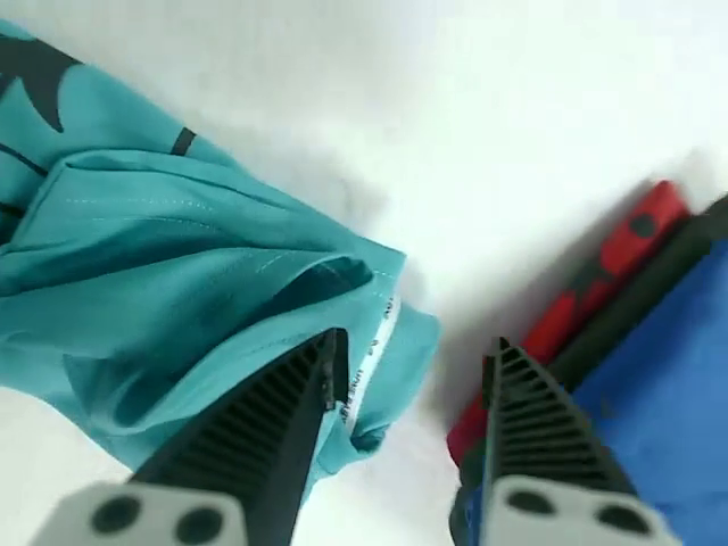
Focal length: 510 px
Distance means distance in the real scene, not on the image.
Query: What's the as-the-crow-flies distance from point (x=323, y=255) to point (x=611, y=388)? No need to be exact.
Result: 4 inches
Query: quick q: point (x=454, y=477) farther from cam than point (x=130, y=519)? True or false?
Result: true
Query: Distance of point (x=355, y=85) from the lens? No need to be exact.
Result: 7 inches
Query: Estimate the camera's range to point (x=25, y=58). No need to be exact.
Result: 6 inches
Query: Which lies at a shorter distance from the camera: point (x=611, y=388) or point (x=688, y=218)?
Result: point (x=611, y=388)
Query: Between point (x=130, y=519) and point (x=25, y=58), what's the distance? No need to be exact.
Result: 6 inches
Query: the depth at point (x=323, y=255)? No need to be exact.
Result: 6 inches
